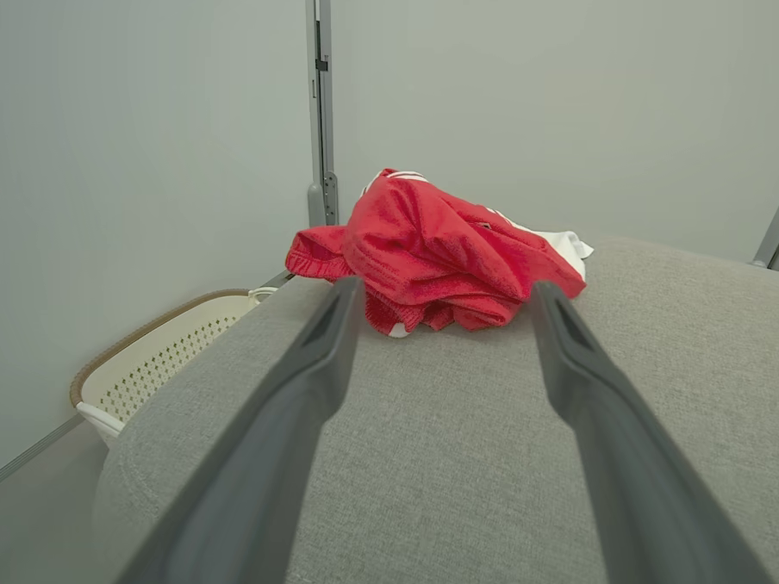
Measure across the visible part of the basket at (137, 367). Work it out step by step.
Physical span ≈ 25.1 cm
Endpoints: (85, 417), (220, 290)
Span in the image = sqrt((220 - 85)^2 + (417 - 290)^2) = 185 px
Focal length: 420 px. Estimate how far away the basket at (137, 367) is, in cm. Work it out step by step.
Distance = focal length * physical span / span in the image = 420 * 25.1 / 185 = 57.0 cm
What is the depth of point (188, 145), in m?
0.62
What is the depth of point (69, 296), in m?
0.50
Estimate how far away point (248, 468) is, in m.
0.06
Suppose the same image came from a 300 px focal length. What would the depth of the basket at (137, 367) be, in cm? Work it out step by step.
Distance = focal length * physical span / span in the image = 300 * 25.1 / 185 = 40.7 cm
